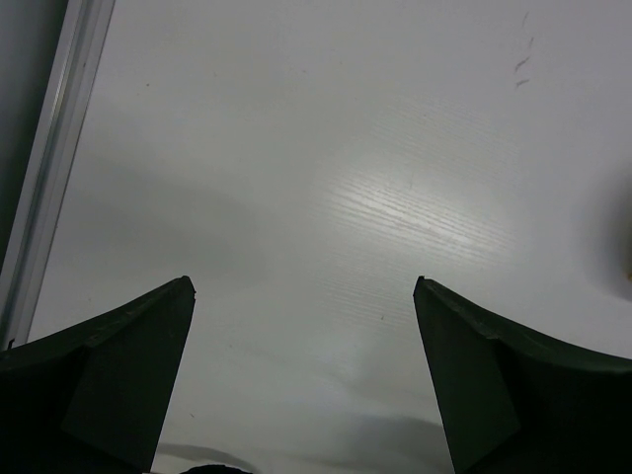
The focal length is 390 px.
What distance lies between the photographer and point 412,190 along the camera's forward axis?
362mm

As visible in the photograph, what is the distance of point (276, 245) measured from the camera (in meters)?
0.35

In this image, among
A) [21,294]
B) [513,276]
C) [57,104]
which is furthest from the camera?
[513,276]

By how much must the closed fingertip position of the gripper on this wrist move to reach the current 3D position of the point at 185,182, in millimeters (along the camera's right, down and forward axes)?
(-109, -66, 183)

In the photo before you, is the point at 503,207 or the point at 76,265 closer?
the point at 76,265

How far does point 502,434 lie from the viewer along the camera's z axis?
0.08 meters

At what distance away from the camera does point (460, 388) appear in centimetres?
10.3

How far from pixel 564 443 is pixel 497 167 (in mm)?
349

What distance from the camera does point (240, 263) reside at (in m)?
0.35

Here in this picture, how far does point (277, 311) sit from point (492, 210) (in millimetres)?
229

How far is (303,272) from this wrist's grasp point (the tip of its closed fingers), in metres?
0.21

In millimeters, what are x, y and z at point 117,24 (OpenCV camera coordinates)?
(-162, -171, 307)

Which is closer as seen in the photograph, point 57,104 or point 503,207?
point 57,104

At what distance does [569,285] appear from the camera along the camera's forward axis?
15.81 inches

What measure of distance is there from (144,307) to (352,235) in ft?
0.86

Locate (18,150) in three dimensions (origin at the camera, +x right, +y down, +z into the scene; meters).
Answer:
(-0.252, -0.072, 0.320)

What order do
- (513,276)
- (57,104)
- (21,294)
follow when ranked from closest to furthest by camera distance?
(57,104) < (21,294) < (513,276)

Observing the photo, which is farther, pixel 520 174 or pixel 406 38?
pixel 520 174

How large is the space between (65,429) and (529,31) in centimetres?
43.7

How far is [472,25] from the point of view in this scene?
1.138 feet

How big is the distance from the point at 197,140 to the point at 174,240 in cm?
8.9

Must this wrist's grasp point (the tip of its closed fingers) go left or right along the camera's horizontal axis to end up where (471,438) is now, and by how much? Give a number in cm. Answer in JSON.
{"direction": "right", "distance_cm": 4.5}

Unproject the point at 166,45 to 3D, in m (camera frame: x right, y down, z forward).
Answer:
(-0.126, -0.157, 0.314)

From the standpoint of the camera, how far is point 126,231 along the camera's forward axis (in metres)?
0.33

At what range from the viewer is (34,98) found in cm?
31.4

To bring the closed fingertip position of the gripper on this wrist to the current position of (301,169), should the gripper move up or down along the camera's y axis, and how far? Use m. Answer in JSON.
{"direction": "up", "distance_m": 0.079}
